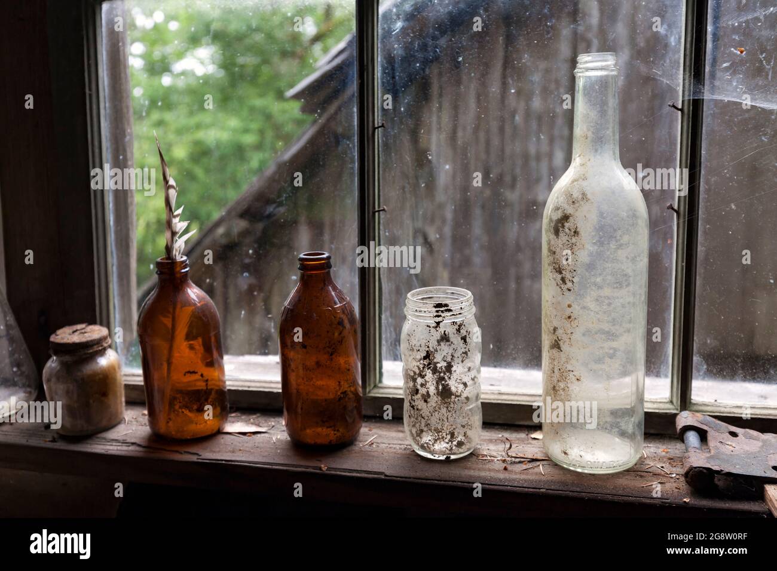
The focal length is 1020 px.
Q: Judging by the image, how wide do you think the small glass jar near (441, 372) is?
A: 0.057 meters
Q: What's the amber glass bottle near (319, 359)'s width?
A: 0.059 meters
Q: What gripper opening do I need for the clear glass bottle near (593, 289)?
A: 0.073 meters
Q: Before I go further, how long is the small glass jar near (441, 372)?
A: 0.128 meters
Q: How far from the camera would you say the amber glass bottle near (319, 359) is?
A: 0.776 meters
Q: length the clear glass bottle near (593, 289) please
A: 0.295 meters
